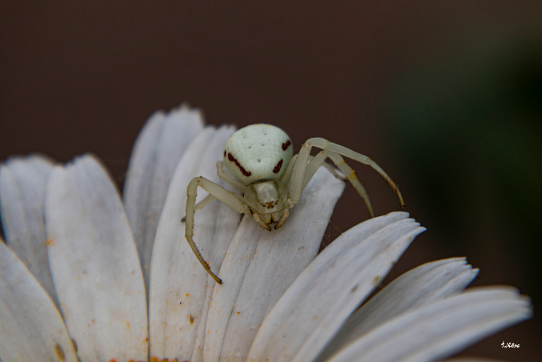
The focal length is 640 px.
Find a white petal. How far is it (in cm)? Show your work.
Pixel: (156, 173)
Edges: (148, 290), (174, 109)
Size in the image = √((174 − 148)² + (290 − 109)²) = 183 px
Real size ≈ 1.7 cm
Distance from the camera = focal length × real size / size in the image = 640 × 1.7 / 183 = 5.9 cm
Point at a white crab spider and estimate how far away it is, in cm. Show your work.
Pixel: (271, 178)
Edges: (186, 201), (367, 156)
Size in the image = √((367 − 186)² + (201 − 156)²) = 187 px
Real size ≈ 1.5 cm
Distance from the camera = focal length × real size / size in the image = 640 × 1.5 / 187 = 5.1 cm
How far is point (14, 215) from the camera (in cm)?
5.5
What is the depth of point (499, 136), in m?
0.062
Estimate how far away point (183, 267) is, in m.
0.053
